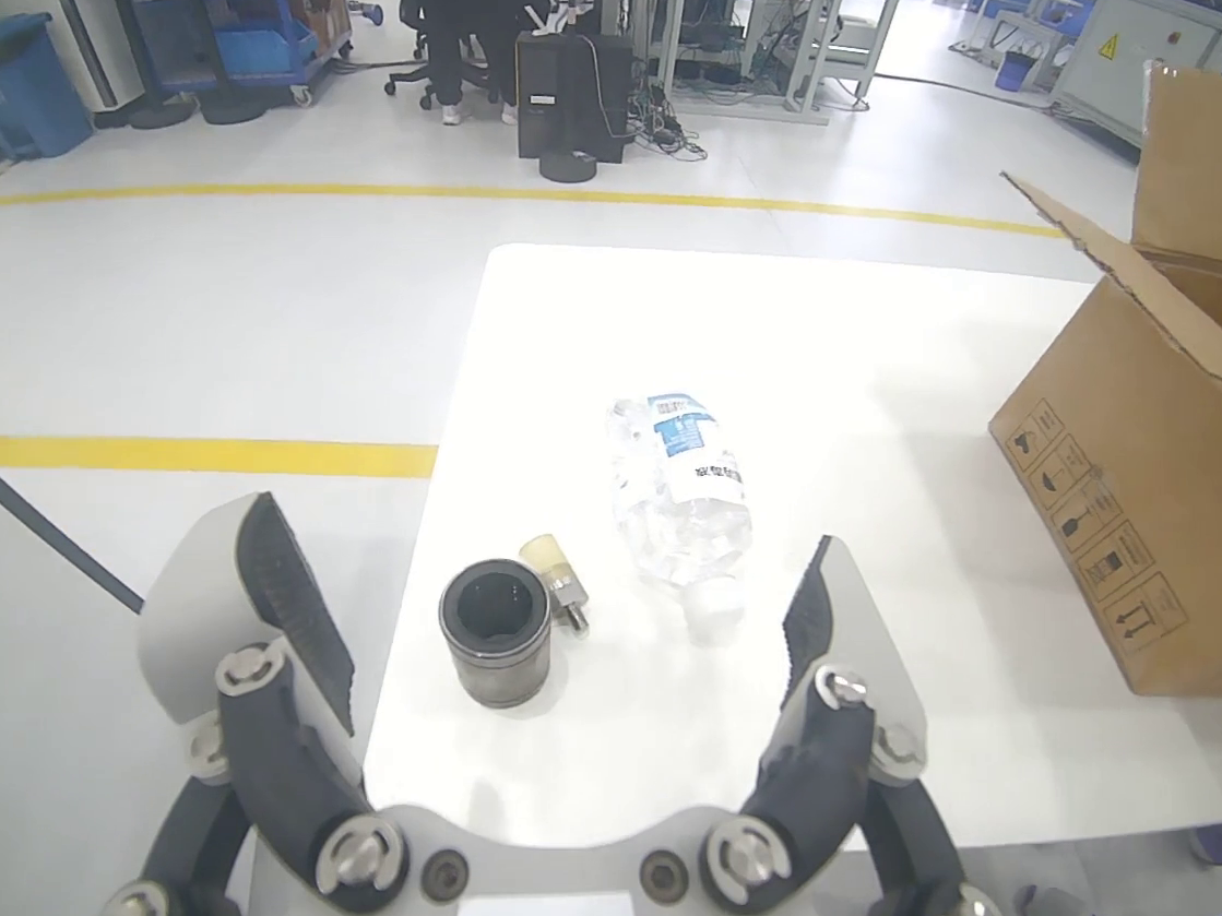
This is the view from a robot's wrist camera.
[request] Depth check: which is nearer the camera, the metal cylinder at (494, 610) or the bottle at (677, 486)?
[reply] metal cylinder
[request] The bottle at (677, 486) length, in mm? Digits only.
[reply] 158
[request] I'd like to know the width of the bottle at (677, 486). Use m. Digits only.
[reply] 0.079
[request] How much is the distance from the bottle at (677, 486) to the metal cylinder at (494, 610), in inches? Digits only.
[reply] 5.2
